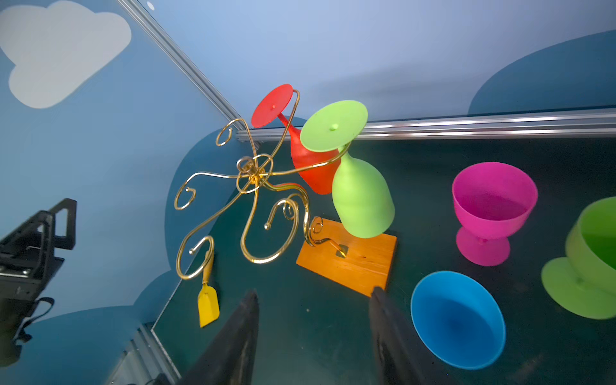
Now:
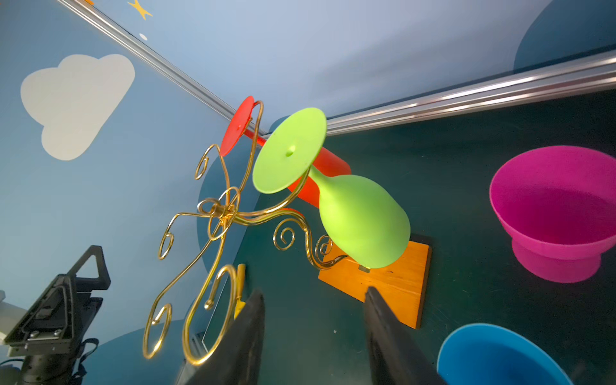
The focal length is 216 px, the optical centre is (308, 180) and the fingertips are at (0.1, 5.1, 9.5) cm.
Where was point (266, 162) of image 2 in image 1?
[312, 132]
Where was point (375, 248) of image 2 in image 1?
[372, 216]
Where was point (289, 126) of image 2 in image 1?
[331, 110]
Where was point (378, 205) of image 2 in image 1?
[379, 184]
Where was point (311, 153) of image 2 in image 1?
[355, 131]
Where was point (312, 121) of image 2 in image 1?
[354, 109]
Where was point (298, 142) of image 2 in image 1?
[340, 122]
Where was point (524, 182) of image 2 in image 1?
[471, 185]
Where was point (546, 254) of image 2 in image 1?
[481, 233]
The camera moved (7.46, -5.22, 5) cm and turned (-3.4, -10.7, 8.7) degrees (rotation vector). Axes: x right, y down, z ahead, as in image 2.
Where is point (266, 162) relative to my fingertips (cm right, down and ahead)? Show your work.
Same point in image 1: (312, 132)
Lens distortion: small
With the camera's turn undone = (312, 132) rotated by (3.4, 10.7, -8.7) degrees = (345, 114)
Disparity in x = 345 − 266 = 79 px
Pixels from centre = 345 − 308 = 37 px
Depth = (focal length × move right − pixels from centre × move ahead) ÷ disparity = (216 × 7.46 − 37 × 5) ÷ 79 = (1611.36 − 185) ÷ 79 = 1426.36 ÷ 79 = 18.1 cm
Right of the camera = (x − centre x) × depth ÷ focal length = (266 − 308) × 18.1 ÷ 216 = -3.5 cm
Down from the camera = (y − centre y) × depth ÷ focal length = (162 − 180) × 18.1 ÷ 216 = -1.5 cm
From the fingertips = (right, down, depth) − fingertips = (-3.5, -1.5, 18.1) − (0.1, 5.1, 9.5) = (-3.6, -6.6, 8.6) cm
If I closed now, would that point be between the fingertips? no
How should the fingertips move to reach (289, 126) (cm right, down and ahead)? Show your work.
Same point in image 1: (331, 110)
Lens distortion: small
With the camera's turn undone = (331, 110) rotated by (3.4, 10.7, -8.7) degrees = (361, 87)
Disparity in x = 361 − 289 = 72 px
Pixels from centre = 361 − 308 = 53 px
Depth = (focal length × move right − pixels from centre × move ahead) ÷ disparity = (216 × 7.46 − 53 × 5) ÷ 72 = (1611.36 − 265) ÷ 72 = 1346.36 ÷ 72 = 18.7 cm
Right of the camera ≈ -1.6 cm
Down from the camera ≈ -4.4 cm
From the fingertips = (right, down, depth) − fingertips = (-1.6, -4.4, 18.7) − (0.1, 5.1, 9.5) = (-1.7, -9.5, 9.2) cm
If I closed now, would that point be between the fingertips? no
